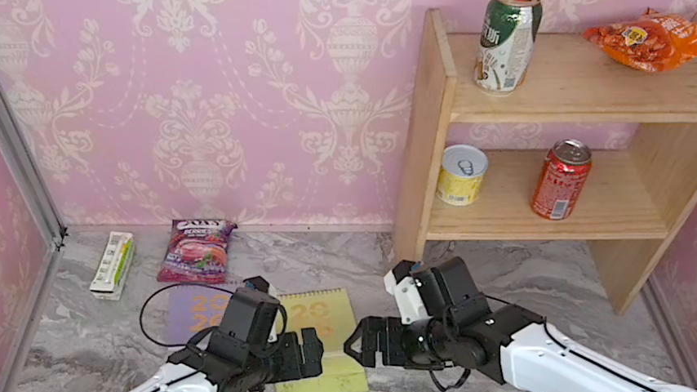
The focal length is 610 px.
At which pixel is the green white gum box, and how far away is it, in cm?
(110, 275), 109.5 cm
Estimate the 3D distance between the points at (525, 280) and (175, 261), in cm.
66.1
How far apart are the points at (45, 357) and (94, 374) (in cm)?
9.8
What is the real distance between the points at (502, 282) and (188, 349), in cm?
68.7
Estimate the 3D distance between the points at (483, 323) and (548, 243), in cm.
63.0
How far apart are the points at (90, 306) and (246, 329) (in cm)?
52.5
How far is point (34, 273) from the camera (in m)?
1.21
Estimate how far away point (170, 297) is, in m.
1.11
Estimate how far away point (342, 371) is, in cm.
102.1
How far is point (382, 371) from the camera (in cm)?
102.3
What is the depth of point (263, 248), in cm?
120.0
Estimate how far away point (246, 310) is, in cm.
70.3
